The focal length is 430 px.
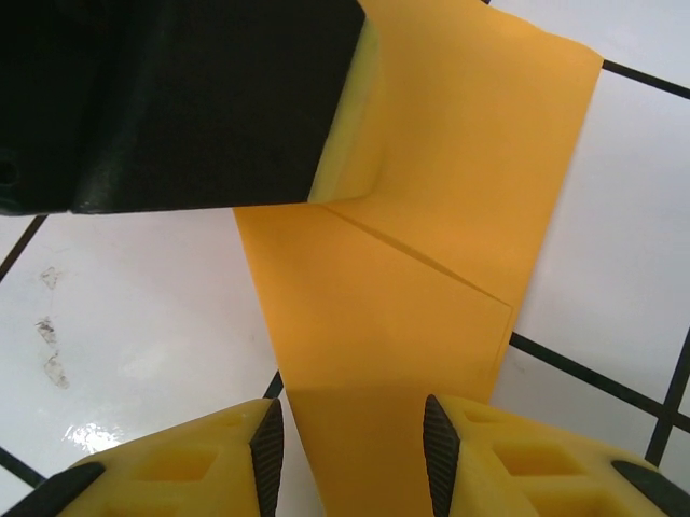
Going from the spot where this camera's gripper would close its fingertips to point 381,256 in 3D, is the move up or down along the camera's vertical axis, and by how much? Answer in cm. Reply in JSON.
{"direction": "up", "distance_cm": 3.6}

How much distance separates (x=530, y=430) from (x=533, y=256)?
69 mm

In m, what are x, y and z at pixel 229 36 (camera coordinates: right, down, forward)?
(-0.017, -0.033, 0.061)

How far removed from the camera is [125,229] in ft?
0.462

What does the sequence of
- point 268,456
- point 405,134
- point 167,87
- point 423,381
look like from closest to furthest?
point 167,87, point 268,456, point 423,381, point 405,134

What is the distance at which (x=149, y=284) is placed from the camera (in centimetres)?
13.5

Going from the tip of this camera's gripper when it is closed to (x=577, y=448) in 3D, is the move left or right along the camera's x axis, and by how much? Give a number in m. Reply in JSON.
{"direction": "right", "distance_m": 0.035}

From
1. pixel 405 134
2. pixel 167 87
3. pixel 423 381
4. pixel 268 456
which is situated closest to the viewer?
pixel 167 87

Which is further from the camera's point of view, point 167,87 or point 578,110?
point 578,110

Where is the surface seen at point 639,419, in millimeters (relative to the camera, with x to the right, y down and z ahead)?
(81, 43, 116)

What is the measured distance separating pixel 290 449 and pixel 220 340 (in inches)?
1.50

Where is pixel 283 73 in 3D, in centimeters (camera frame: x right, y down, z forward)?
(-1.0, -3.1, 6.9)

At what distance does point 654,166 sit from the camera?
0.134 meters

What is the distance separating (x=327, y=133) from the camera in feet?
0.257

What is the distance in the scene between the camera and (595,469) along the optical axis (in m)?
0.061

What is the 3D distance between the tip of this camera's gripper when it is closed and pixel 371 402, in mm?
29

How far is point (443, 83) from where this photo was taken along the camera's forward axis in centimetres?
14.6

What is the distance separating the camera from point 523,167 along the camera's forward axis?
0.448 feet

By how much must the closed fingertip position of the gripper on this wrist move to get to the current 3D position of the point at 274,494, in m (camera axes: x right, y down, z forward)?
(-0.017, 0.015, -0.004)

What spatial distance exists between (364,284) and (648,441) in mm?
88

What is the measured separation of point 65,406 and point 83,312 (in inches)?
1.12

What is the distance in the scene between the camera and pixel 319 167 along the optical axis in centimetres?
7.9

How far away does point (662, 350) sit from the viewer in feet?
0.393

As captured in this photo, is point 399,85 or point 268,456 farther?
point 399,85

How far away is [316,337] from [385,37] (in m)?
0.109

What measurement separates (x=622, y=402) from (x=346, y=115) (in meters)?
0.108

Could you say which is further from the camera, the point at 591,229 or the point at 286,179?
the point at 591,229
